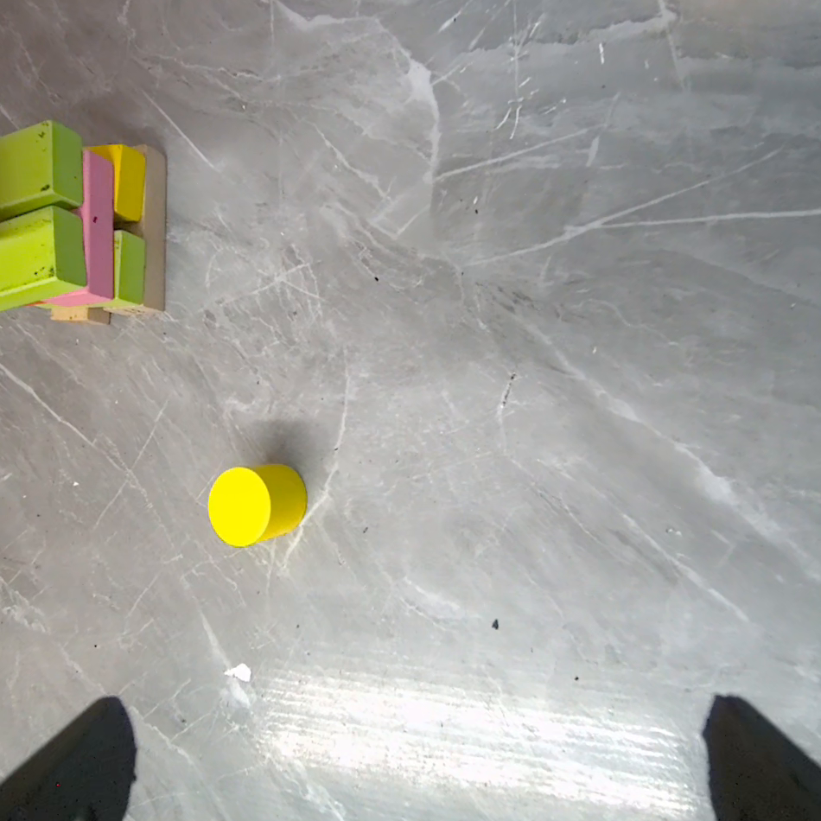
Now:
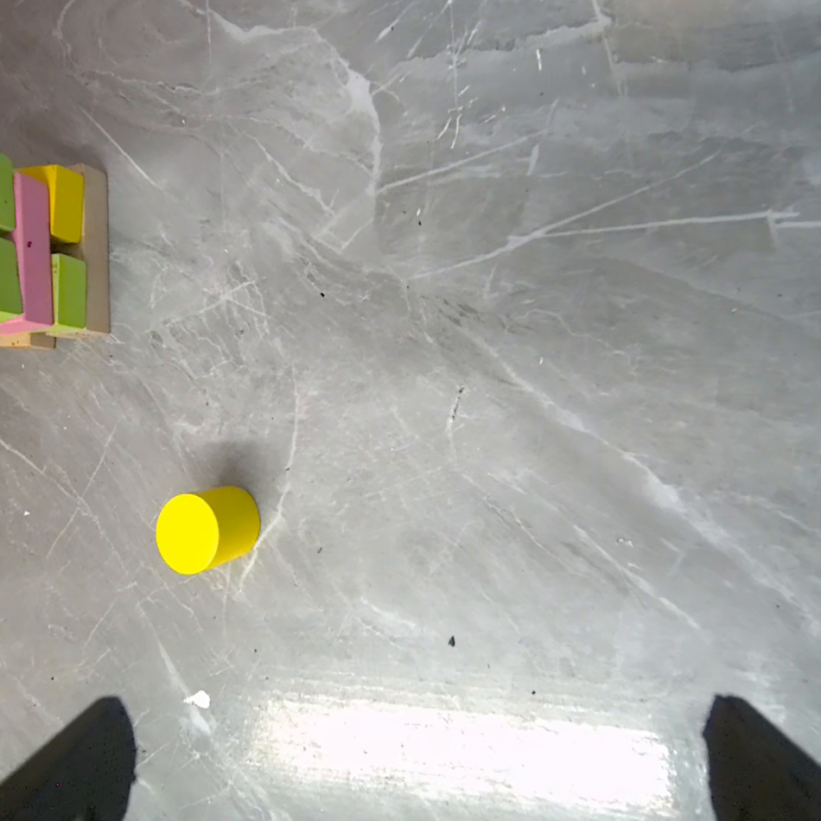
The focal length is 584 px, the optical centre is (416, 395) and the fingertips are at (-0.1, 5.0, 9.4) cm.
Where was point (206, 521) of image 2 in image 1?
[260, 497]
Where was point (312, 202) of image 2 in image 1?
[369, 188]
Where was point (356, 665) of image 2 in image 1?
[398, 644]
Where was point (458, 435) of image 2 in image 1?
[508, 420]
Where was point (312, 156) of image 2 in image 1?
[370, 143]
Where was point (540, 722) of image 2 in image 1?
[582, 707]
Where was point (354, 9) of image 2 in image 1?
[417, 0]
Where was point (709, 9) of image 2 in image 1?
[776, 7]
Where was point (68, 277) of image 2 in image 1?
[128, 254]
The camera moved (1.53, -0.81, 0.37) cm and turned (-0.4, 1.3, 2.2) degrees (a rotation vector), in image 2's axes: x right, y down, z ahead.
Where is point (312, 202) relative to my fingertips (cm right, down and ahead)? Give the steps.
Same point in image 1: (369, 188)
Lens distortion: small
With the camera's turn undone = (369, 188) rotated by (0.4, -1.3, -2.2) degrees = (347, 185)
Shift in x = 347 - 312 = 35 px
Pixels from centre = 347 - 416 = -69 px
Depth = (focal length × move right - pixels from centre × move ahead) / shift = (584 × 1.53 - (-69) × 0.37) / 35 = (893.52 - (-25.53)) / 35 = 919.05 / 35 = 26.3 cm
Right of the camera ≈ -4.7 cm
Down from the camera ≈ -8.2 cm
Offset = (right, down, depth) - fingertips = (-4.7, -8.2, 26.3) - (-0.1, 5.0, 9.4) = (-4.6, -13.2, 16.9) cm
If I closed now, would that point be between the fingertips? no
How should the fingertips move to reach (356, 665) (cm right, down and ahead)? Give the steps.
Same point in image 1: (398, 644)
Lens distortion: small
With the camera's turn undone = (398, 644) rotated by (0.4, -1.3, -2.2) degrees = (394, 640)
Shift in x = 394 - 356 = 38 px
Pixels from centre = 394 - 416 = -22 px
Depth = (focal length × move right - pixels from centre × move ahead) / shift = (584 × 1.53 - (-22) × 0.37) / 38 = (893.52 - (-8.14)) / 38 = 901.66 / 38 = 23.7 cm
Right of the camera ≈ -2.4 cm
Down from the camera ≈ 10.2 cm
Offset = (right, down, depth) - fingertips = (-2.4, 10.2, 23.7) - (-0.1, 5.0, 9.4) = (-2.3, 5.2, 14.3) cm
If I closed now, would that point be between the fingertips? no
